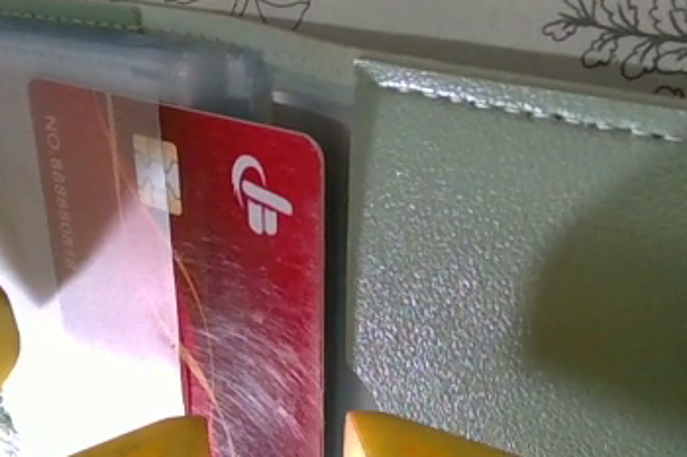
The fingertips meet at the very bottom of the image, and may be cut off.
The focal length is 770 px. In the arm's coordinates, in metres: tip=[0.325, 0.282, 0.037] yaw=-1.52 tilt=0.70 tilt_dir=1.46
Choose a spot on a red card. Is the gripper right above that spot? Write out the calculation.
Red card: pixel (254, 277)
Spot straight below the gripper: (349, 389)
Error right in the picture ≈ -0.013 m
Error up in the picture ≈ 0.016 m
Picture right, in the arm's axes = (cos(yaw), sin(yaw)) = (cos(-1.52), sin(-1.52)) = (0.051, -0.999)
Picture up, in the arm's axes = (-sin(yaw), cos(yaw)) = (0.999, 0.051)
Move = error right * picture right + error up * picture up = -0.013 * (0.051, -0.999) + 0.016 * (0.999, 0.051) = (0.015, 0.014) m
New position = tip + move = (0.325, 0.282) + (0.015, 0.014) = (0.340, 0.296) m
Length of the move = sqrt(0.015^2 + 0.014^2) = 0.021 m
Lined up (within 0.02 m)? 0.021 >= 0.02, so no
